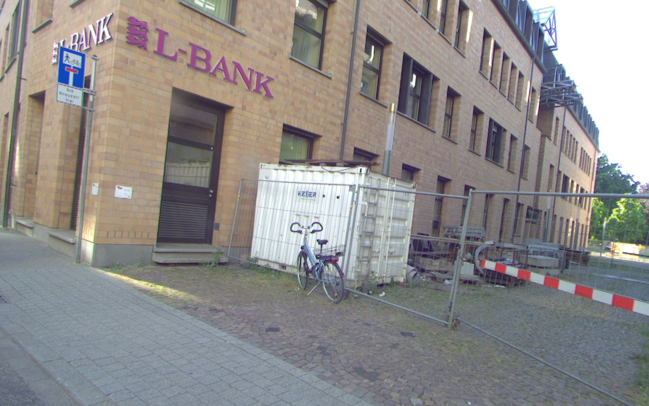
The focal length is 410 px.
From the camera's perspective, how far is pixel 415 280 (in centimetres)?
990

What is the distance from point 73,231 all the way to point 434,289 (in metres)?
8.35

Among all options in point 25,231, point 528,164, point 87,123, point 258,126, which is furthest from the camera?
point 528,164

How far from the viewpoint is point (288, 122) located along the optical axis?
11.1m

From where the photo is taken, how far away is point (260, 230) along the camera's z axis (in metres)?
9.71

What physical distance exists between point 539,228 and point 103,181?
3185 cm

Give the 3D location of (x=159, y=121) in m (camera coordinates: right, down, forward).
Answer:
(-3.27, -1.57, 8.58)

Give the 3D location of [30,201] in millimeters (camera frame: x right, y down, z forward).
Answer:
(-8046, -20, 11898)

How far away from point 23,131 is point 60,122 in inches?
134

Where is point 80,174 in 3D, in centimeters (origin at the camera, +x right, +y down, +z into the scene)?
(-556, -60, 985)

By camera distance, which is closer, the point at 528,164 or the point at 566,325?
the point at 566,325

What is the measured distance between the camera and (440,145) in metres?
17.6

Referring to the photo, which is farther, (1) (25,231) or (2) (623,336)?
(1) (25,231)

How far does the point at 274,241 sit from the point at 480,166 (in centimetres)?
1513

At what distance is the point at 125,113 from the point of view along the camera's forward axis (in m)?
8.12

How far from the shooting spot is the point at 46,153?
10.4m

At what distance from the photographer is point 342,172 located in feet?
27.2

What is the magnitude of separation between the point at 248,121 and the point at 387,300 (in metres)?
5.34

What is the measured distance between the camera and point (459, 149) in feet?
62.3

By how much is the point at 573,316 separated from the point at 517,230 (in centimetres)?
2179

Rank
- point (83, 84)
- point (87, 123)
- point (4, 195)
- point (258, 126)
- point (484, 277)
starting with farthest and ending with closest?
point (4, 195) > point (484, 277) > point (258, 126) > point (87, 123) > point (83, 84)

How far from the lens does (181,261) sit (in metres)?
8.68

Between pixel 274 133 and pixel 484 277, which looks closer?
pixel 274 133
